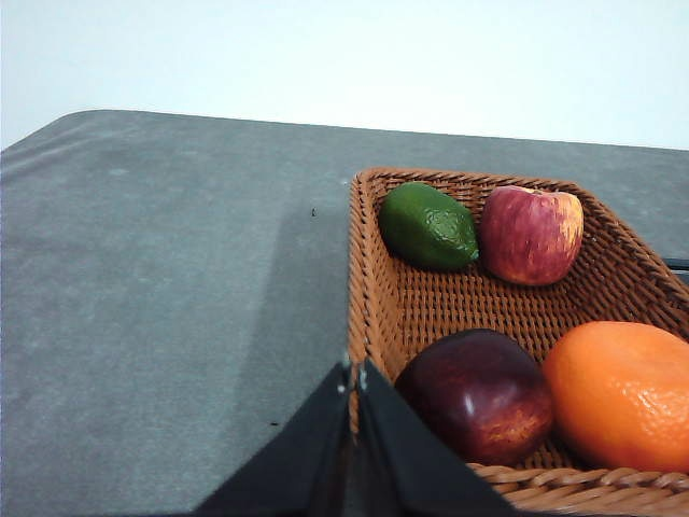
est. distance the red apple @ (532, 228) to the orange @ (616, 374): 13.6 centimeters
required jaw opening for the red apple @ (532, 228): 6.8 centimeters
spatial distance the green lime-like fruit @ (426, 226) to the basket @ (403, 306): 6.1 centimeters
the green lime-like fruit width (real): 8.1 centimeters
